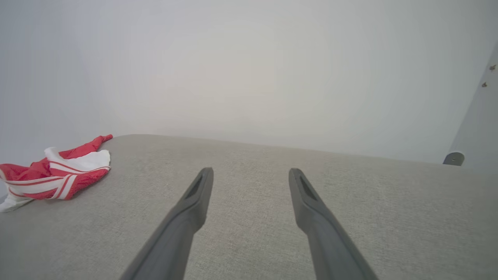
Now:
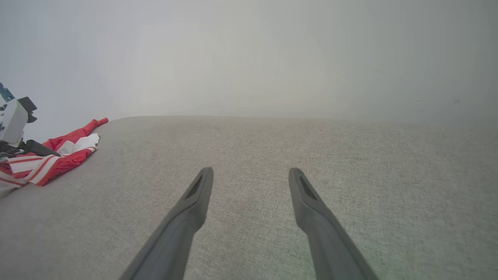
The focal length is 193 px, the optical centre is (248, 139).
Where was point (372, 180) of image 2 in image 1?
[338, 199]
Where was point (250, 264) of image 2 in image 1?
[263, 250]
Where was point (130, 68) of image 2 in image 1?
[136, 89]
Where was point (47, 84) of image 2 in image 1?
[45, 96]
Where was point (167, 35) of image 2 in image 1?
[176, 67]
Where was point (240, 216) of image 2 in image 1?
[253, 221]
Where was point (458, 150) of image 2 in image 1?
[393, 180]
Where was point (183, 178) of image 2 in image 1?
hidden
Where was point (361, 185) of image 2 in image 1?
[330, 202]
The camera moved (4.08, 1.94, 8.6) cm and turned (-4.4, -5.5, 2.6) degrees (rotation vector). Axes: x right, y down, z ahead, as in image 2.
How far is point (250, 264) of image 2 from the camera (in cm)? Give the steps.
In image 1: (263, 250)
Lens distortion: small
Corrected for the turn = (263, 250) rotated by (4.4, 5.5, -2.6) degrees = (285, 231)
Parallax in x = 285 - 250 = 35 px
Pixels from centre = 285 - 248 = 37 px
Depth = (focal length * move right - pixels from centre * move ahead) / parallax = (193 * 4.08 - 37 * 8.6) / 35 = (787.44 - 318.2) / 35 = 469.24 / 35 = 13.4 cm
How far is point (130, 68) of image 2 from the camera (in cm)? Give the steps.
In image 1: (136, 89)
Lens distortion: small
Corrected for the turn = (136, 89) rotated by (4.4, 5.5, -2.6) degrees = (155, 80)
Parallax in x = 155 - 130 = 25 px
Pixels from centre = 155 - 248 = -93 px
Depth = (focal length * move right - pixels from centre * move ahead) / parallax = (193 * 4.08 - (-93) * 8.6) / 25 = (787.44 - (-799.8)) / 25 = 1587.24 / 25 = 63.5 cm
